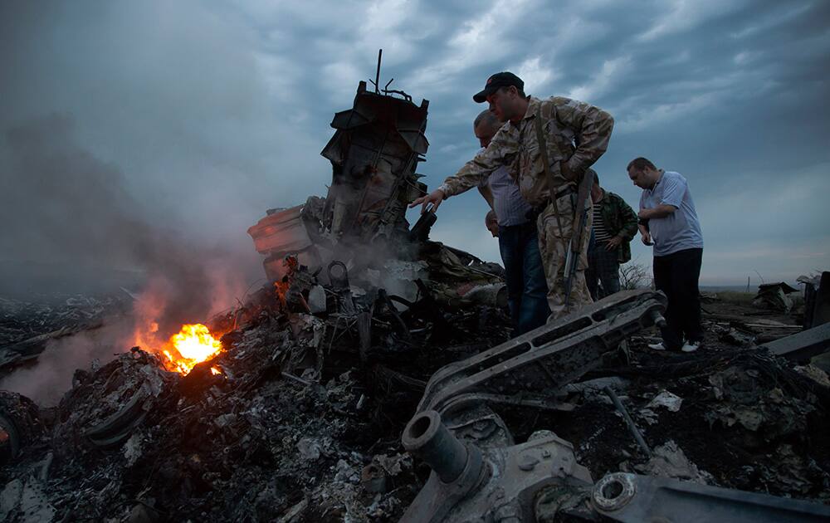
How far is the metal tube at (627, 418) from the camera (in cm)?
216.2
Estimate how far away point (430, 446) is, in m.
1.405
